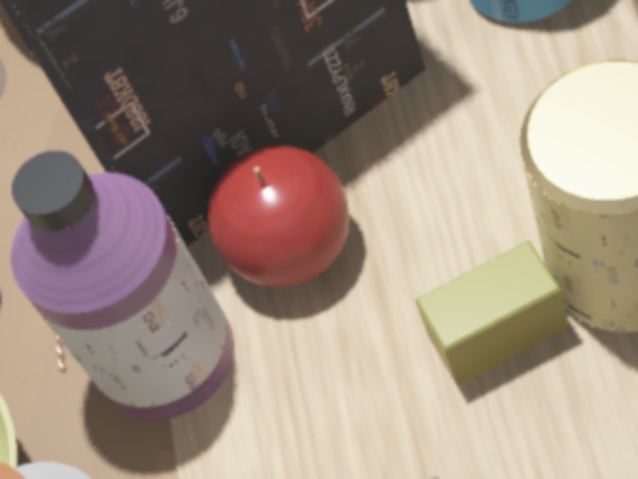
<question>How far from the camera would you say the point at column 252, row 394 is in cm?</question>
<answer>~75.0 cm</answer>
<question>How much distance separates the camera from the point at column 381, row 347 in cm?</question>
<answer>~74.7 cm</answer>
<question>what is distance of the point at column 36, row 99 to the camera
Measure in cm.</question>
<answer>~87.1 cm</answer>
